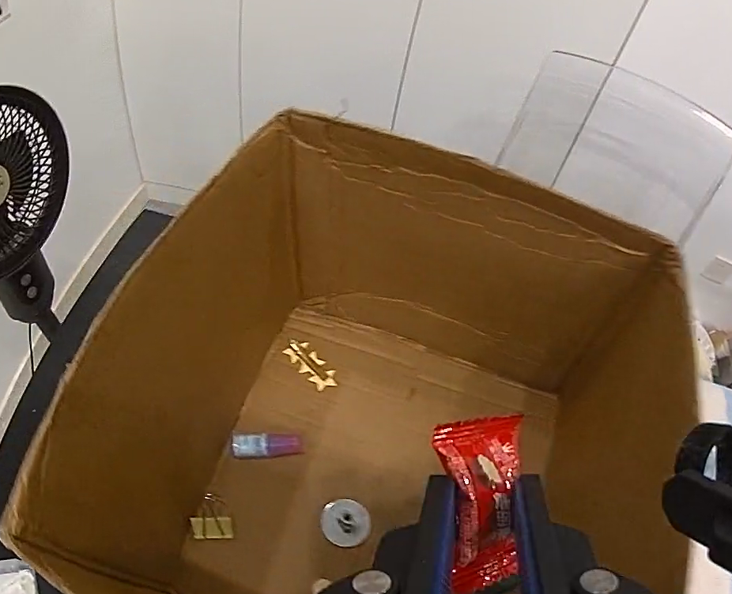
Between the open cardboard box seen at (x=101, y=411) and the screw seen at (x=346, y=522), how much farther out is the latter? 12.8 cm.
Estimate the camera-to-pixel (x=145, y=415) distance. 25.2 cm.
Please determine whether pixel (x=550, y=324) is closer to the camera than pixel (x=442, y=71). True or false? True.
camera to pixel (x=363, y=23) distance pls 96.4 cm.
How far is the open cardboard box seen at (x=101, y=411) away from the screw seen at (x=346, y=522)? 20.7 cm.
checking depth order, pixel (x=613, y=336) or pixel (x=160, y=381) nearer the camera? Pixel (x=160, y=381).
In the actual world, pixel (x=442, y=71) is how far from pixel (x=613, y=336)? 87.1 cm.
